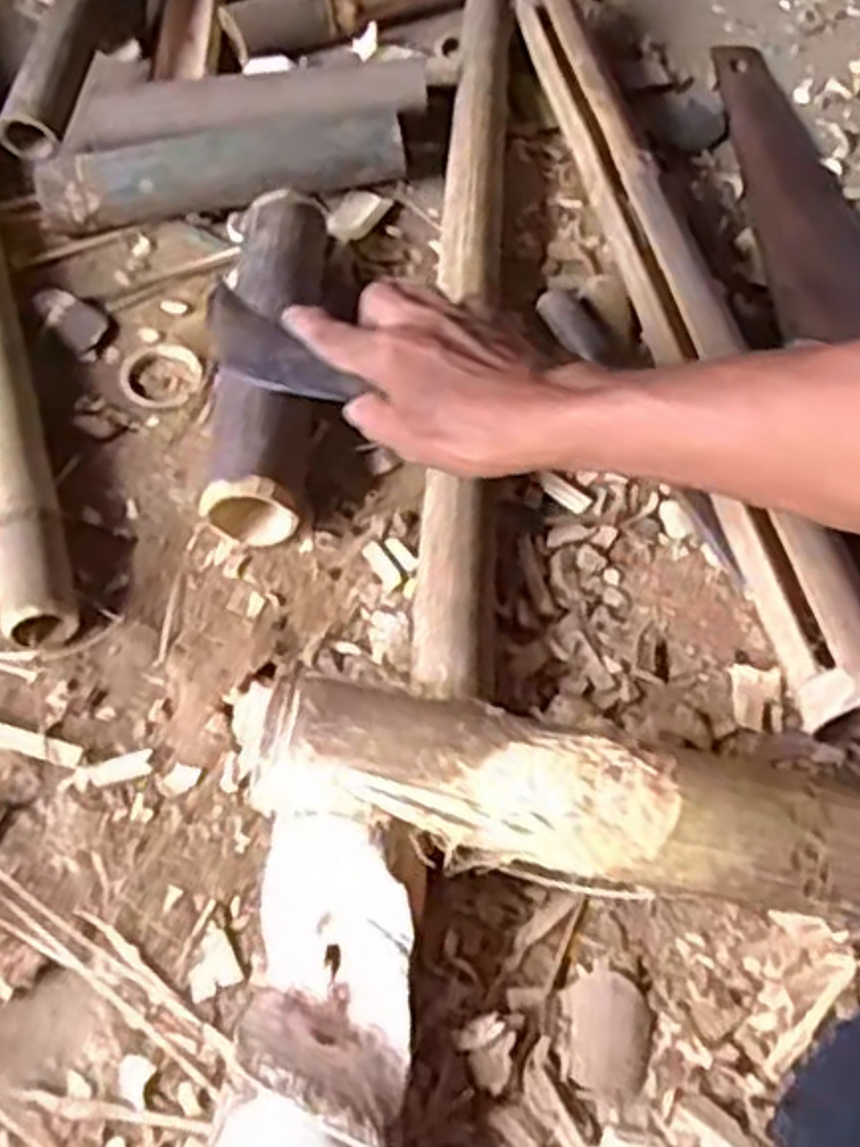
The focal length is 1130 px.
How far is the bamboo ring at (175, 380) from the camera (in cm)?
75.0
